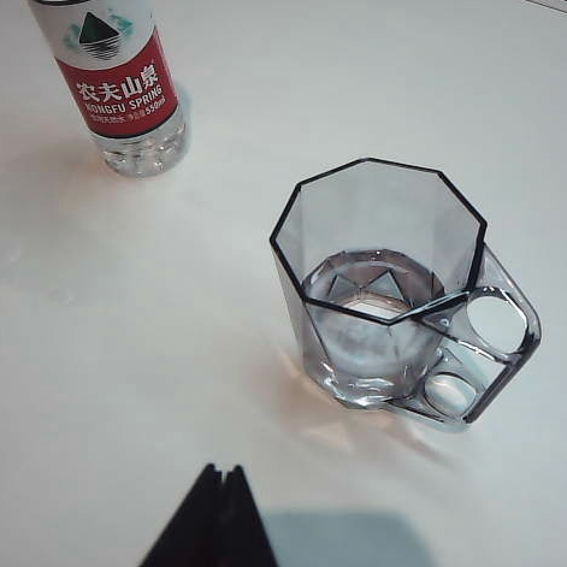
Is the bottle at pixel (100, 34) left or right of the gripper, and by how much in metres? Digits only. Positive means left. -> 0.087
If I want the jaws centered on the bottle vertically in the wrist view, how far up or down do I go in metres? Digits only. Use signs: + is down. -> -0.040
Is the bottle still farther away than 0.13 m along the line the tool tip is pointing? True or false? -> true
